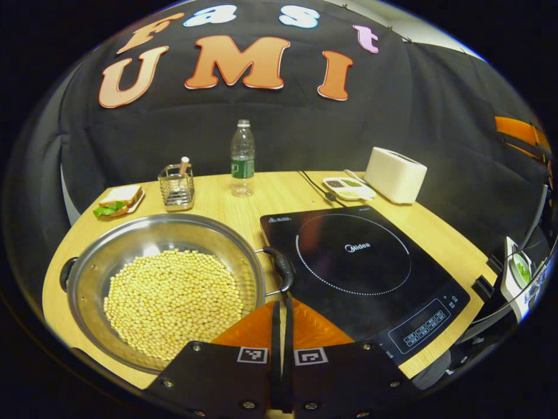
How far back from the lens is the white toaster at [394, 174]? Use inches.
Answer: 18.8 inches
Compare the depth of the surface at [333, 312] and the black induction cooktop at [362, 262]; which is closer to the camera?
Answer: the surface at [333, 312]
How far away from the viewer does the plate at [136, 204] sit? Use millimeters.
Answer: 393 millimeters
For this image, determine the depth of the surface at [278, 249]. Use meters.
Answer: 0.255 meters
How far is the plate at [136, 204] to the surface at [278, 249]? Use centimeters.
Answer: 41.2 centimeters
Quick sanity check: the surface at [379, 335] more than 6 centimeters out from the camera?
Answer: yes
